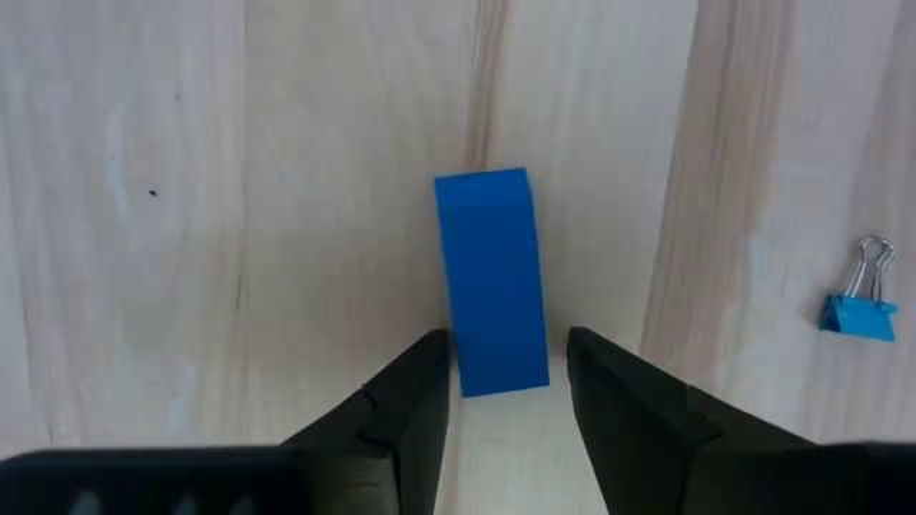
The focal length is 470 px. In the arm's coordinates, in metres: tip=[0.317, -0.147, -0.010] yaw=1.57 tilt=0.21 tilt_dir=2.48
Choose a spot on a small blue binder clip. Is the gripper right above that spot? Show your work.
Small blue binder clip: pixel (856, 309)
Going straight down, the gripper lands at: (504, 343)
Gap right in the picture ≈ 0.084 m
Gap up in the picture ≈ 0.007 m
Picture right, in the arm's axes = (cos(yaw), sin(yaw)) = (cos(1.57), sin(1.57)) = (0.001, 1.000)
Picture up, in the arm's axes = (-sin(yaw), cos(yaw)) = (-1.000, 0.001)
Move = gap right × picture right + gap up × picture up = 0.084 × (0.001, 1.000) + 0.007 × (-1.000, 0.001) = (-0.007, 0.084) m
Goal = tip + move = (0.317, -0.147) + (-0.007, 0.084) = (0.310, -0.063) m
Distance to move = √((-0.007)² + 0.084²) = 0.084 m
Lined up (within 0.02 m)? 0.084 ≥ 0.02, so no
